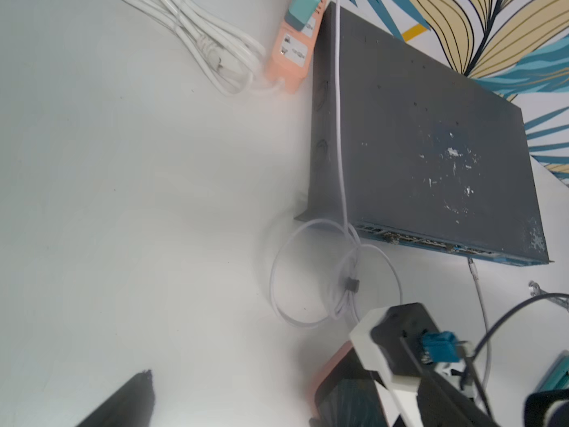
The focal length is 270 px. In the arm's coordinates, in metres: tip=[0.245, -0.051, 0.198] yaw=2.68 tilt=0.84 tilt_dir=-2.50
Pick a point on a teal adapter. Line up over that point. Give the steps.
Teal adapter: at (305, 1)
Spot straight below the gripper: (194, 334)
Offset right in the image ≈ 0.083 m
Offset up in the image ≈ 0.338 m
Image right, in the arm's axes = (cos(yaw), sin(yaw)) = (cos(2.68), sin(2.68)) = (-0.895, 0.445)
Image up, in the arm's axes = (-sin(yaw), cos(yaw)) = (-0.445, -0.895)
Move = offset right · image right + offset up · image up = 0.083 · (-0.895, 0.445) + 0.338 · (-0.445, -0.895) = (-0.225, -0.266) m
Goal = tip + move = (0.245, -0.051) + (-0.225, -0.266) = (0.020, -0.317) m
Length of the move = √((-0.225)² + (-0.266)²) = 0.348 m
Already lined up (within 0.02 m)? 0.348 ≥ 0.02, so no
